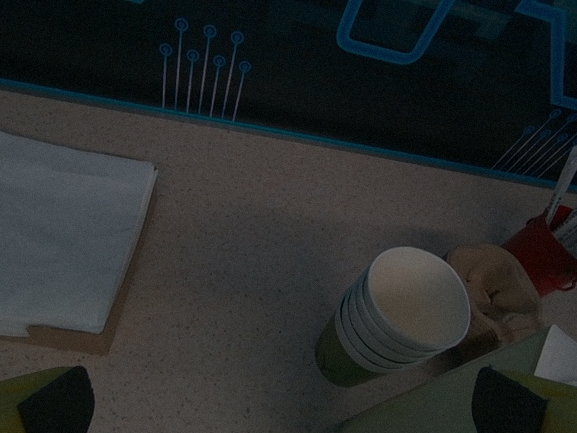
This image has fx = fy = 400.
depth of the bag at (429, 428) 219 mm
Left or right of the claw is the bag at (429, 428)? right
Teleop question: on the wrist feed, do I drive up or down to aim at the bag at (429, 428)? down
